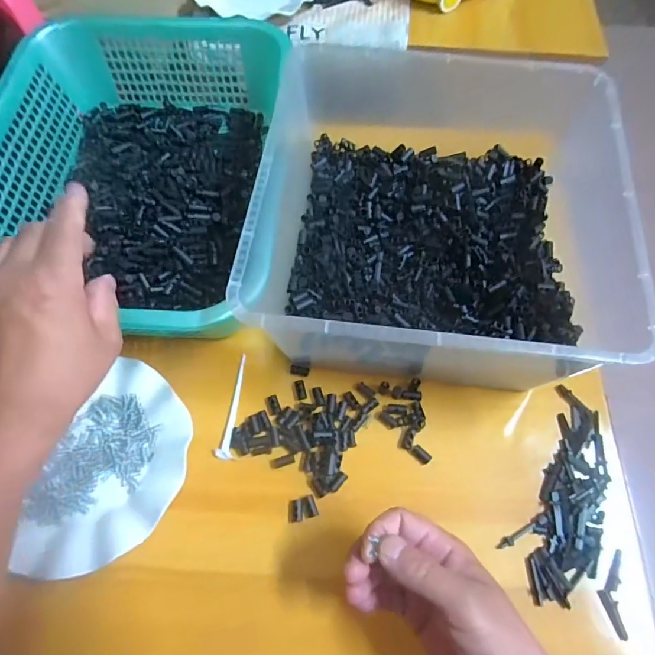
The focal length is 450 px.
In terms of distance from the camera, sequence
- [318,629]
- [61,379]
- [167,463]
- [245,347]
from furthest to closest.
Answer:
[245,347] > [167,463] > [318,629] > [61,379]

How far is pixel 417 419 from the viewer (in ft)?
1.353

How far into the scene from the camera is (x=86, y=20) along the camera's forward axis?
1.730ft

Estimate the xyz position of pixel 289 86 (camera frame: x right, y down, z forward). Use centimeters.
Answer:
(-3.5, -22.2, 42.4)

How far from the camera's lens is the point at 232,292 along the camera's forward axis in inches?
12.65

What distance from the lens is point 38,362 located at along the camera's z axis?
262 mm

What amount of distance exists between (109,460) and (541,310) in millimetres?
405

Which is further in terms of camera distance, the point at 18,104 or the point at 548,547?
the point at 18,104

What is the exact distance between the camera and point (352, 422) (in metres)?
0.416

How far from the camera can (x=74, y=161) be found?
0.554m

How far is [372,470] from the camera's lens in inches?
15.59

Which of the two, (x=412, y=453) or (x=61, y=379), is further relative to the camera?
(x=412, y=453)

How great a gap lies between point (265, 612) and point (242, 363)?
0.709 feet

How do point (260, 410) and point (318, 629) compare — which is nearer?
point (318, 629)

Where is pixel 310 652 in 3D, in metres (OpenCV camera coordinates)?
(-0.013, 0.252, 0.342)

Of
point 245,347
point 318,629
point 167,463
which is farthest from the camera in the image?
point 245,347

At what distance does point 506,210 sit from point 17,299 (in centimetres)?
42.6

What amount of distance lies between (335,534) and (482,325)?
8.89 inches

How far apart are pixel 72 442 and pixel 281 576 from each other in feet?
0.729

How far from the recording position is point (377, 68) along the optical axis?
0.502 m

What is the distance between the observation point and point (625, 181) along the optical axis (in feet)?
1.164

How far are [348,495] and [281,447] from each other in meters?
0.074

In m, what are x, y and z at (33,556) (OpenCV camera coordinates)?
(-0.235, 0.183, 0.361)
